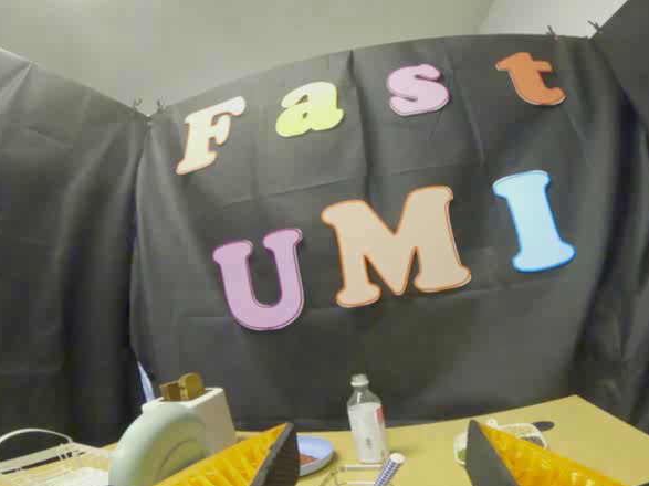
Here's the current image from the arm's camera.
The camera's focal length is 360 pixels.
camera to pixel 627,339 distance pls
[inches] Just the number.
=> 25.6
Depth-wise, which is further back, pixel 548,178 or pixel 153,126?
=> pixel 153,126
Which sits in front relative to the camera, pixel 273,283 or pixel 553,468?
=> pixel 553,468
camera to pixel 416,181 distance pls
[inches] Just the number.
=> 40.0
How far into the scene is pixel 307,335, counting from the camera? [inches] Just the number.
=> 39.7
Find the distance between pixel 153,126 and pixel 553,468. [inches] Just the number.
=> 70.1
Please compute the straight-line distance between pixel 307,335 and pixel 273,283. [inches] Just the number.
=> 8.1
